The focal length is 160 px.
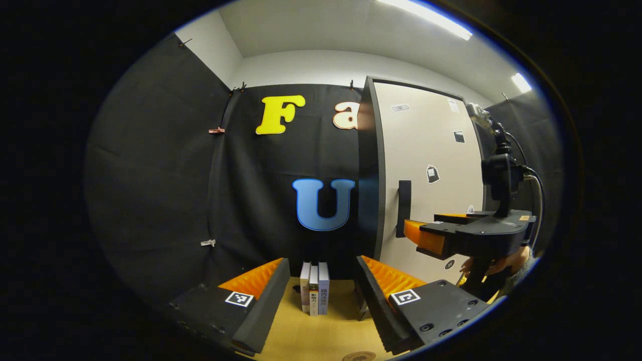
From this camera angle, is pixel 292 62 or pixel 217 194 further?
pixel 292 62

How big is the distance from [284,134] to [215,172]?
47.6cm

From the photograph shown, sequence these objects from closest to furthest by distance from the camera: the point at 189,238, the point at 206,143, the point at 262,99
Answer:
1. the point at 189,238
2. the point at 206,143
3. the point at 262,99

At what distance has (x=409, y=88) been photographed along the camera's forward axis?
39.0 cm

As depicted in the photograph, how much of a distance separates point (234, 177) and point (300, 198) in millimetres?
399

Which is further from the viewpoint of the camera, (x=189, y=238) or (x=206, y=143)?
(x=206, y=143)

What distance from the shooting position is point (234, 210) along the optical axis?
0.810 meters

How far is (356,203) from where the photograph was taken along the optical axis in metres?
0.819

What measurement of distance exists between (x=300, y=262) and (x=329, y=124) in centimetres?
92.2

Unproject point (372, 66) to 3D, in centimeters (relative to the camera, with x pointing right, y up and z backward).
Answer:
(44.5, 109.9, -94.7)

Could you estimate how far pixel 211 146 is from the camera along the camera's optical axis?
2.560 ft

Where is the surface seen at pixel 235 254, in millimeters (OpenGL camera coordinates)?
(-502, -489, -774)

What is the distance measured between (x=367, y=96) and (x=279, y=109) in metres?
0.633

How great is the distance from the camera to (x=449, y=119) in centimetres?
37.1

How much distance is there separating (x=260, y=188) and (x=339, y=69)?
1.161m

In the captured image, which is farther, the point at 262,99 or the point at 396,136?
the point at 262,99

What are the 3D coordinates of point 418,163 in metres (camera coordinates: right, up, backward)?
(0.269, 0.058, -0.375)

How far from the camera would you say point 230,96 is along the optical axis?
0.865m

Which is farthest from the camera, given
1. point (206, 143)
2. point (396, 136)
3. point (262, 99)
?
point (262, 99)

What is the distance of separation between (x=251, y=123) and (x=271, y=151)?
268mm

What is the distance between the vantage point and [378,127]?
38.3 cm

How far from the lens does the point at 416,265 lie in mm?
353

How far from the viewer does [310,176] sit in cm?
84.4
